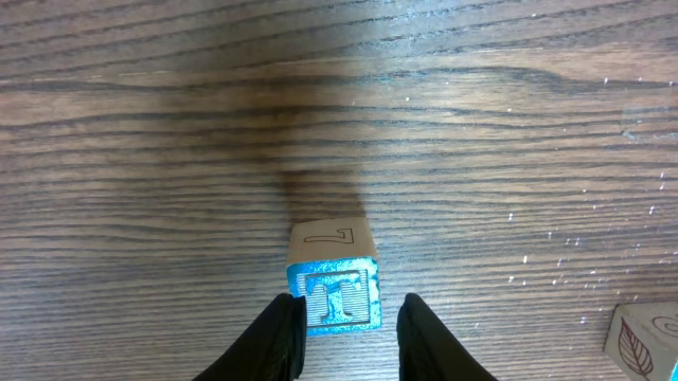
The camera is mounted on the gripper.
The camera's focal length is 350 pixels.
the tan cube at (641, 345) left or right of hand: right
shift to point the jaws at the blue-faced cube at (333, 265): left 0.1 centimeters, up 0.5 centimeters
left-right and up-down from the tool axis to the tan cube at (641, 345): right 12.9 centimeters, down 5.1 centimeters
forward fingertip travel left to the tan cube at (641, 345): 3.1 centimeters
